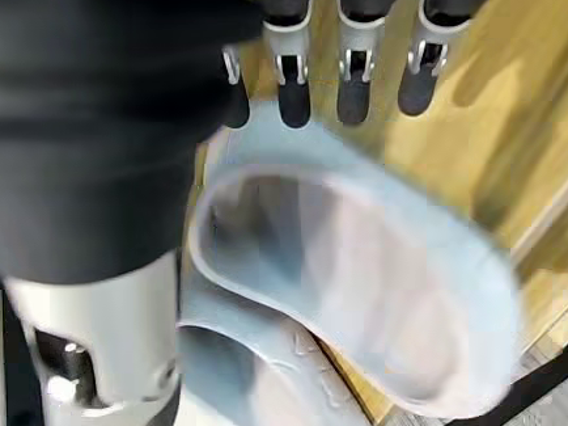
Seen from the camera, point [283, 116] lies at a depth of 0.171 m.
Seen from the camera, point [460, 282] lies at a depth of 0.155 m.
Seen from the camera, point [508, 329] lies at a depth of 0.147 m.
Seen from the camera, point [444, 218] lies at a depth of 0.160 m.
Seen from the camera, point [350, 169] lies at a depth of 0.179 m.
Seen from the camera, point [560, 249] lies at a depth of 0.191 m.
